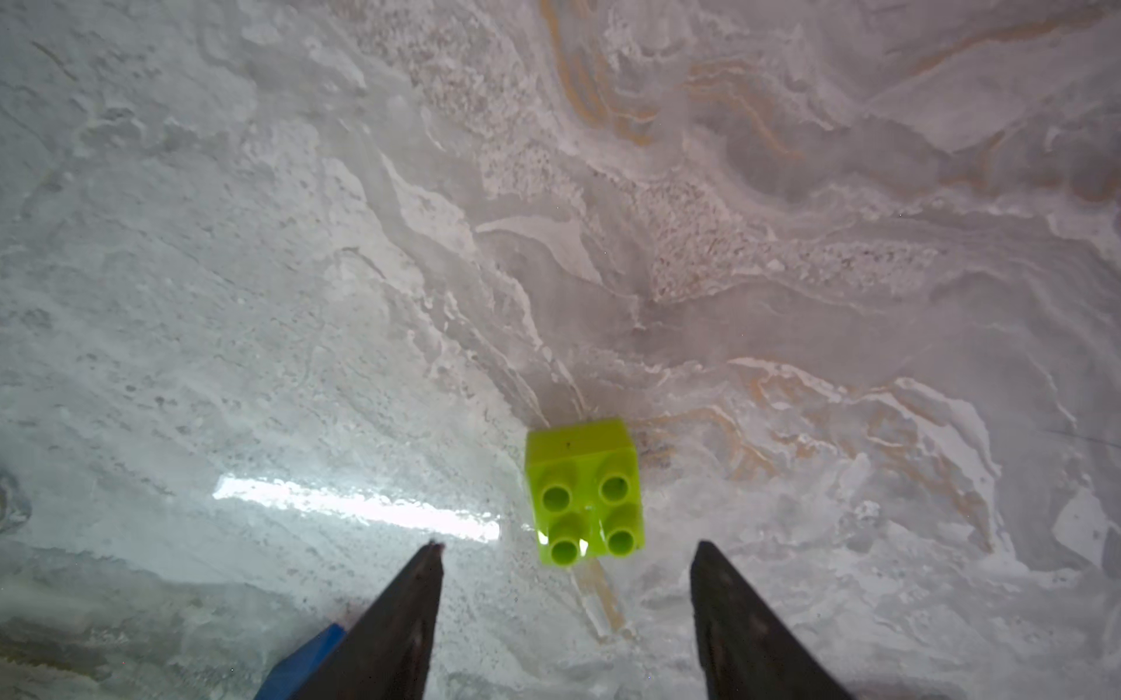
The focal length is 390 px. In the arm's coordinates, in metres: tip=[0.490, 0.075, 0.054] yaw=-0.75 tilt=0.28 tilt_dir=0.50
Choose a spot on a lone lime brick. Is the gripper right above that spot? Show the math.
Lone lime brick: pixel (582, 484)
Where the gripper would land: (558, 525)
Gap right in the picture ≈ 0.007 m
Gap up in the picture ≈ 0.010 m
Picture right, in the arm's axes = (cos(yaw), sin(yaw)) = (cos(-0.75), sin(-0.75)) = (0.732, -0.682)
Picture up, in the arm's axes = (-sin(yaw), cos(yaw)) = (0.682, 0.732)
Move = gap right × picture right + gap up × picture up = 0.007 × (0.732, -0.682) + 0.010 × (0.682, 0.732) = (0.012, 0.003) m
Target = tip + move = (0.490, 0.075) + (0.012, 0.003) = (0.502, 0.078) m
Length of the move = √(0.012² + 0.003²) = 0.012 m
Lined up (within 0.02 m)? 0.012 < 0.02, so yes
